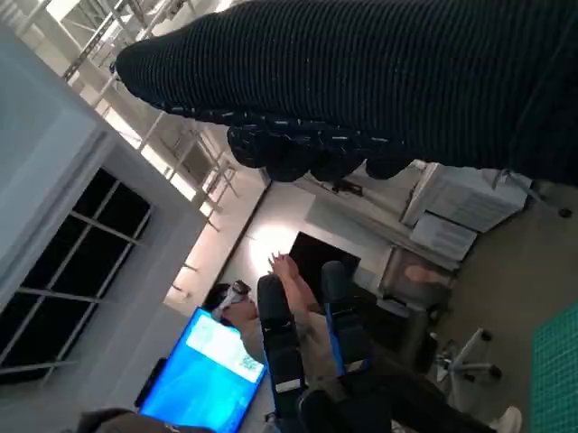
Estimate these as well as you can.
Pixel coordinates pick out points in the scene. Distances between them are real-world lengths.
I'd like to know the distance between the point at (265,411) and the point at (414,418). around 1.88 m
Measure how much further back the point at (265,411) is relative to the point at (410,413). around 1.51 m
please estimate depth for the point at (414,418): around 1.63 m
